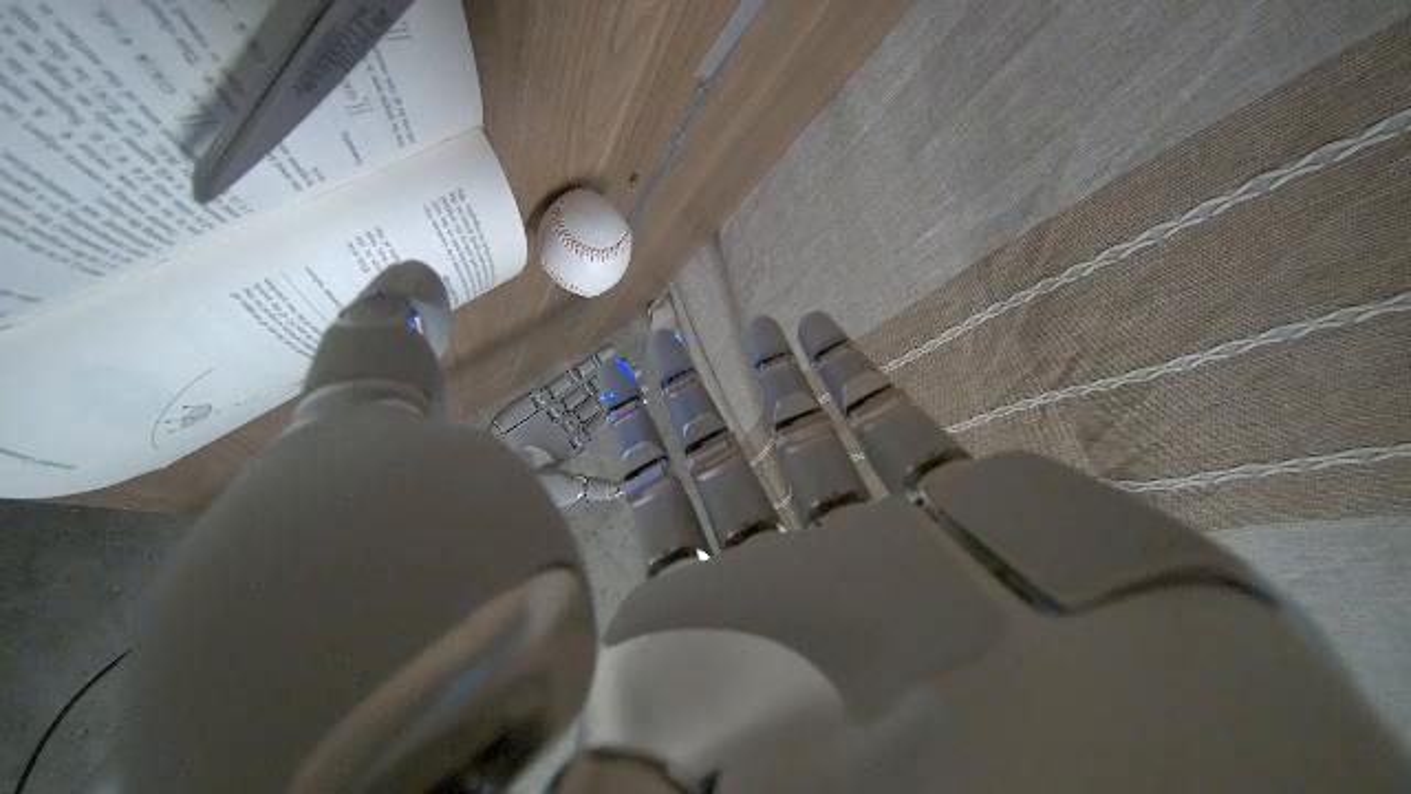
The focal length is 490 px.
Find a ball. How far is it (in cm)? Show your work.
Pixel: (587, 239)
Endpoints: (550, 276), (617, 209)
Size in the image = √((617 − 550)² + (276 − 209)²) = 95 px
True size ≈ 6.9 cm
Distance from the camera = focal length × true size ÷ size in the image = 490 × 6.9 ÷ 95 = 35.6 cm
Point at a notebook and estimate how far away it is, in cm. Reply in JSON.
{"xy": [199, 263], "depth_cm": 19.1}
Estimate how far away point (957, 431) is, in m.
0.655
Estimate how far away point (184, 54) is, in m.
0.135
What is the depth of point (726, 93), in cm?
39.7
